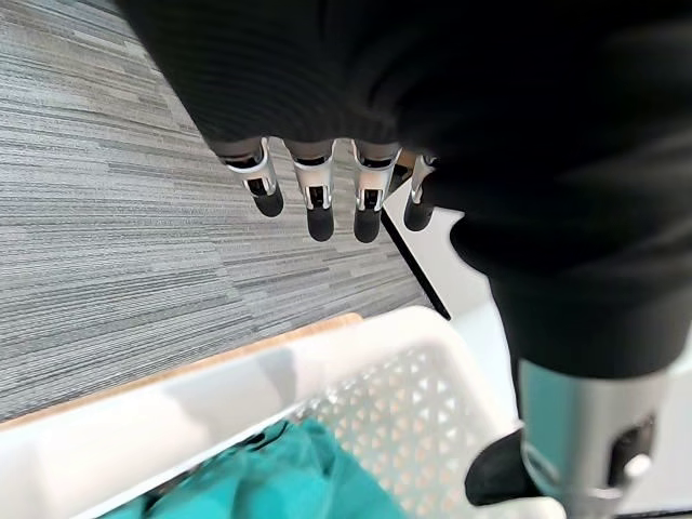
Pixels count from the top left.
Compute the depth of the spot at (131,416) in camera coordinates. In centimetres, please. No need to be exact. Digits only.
11

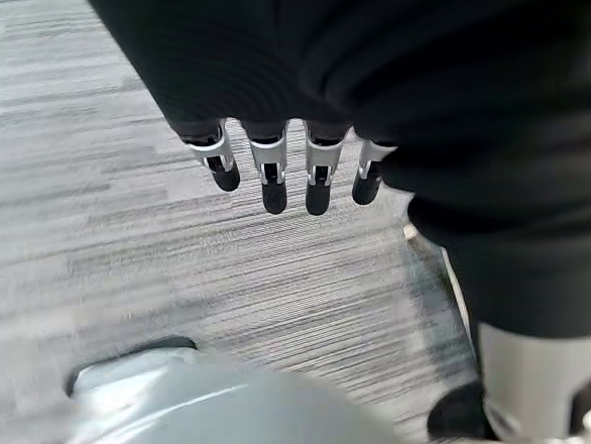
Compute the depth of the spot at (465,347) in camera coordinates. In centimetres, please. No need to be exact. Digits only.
54

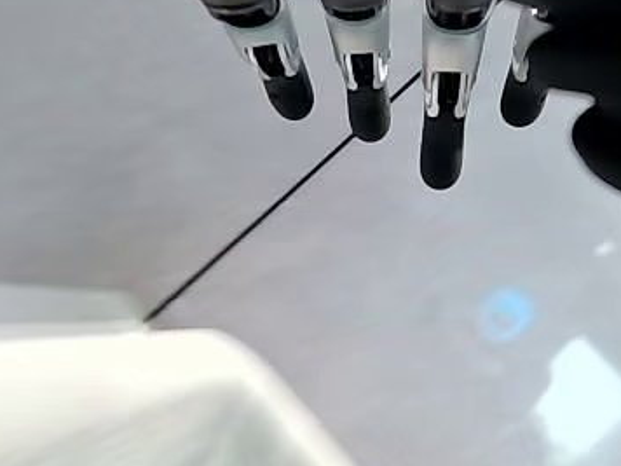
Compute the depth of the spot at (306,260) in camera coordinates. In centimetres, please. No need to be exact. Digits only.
51

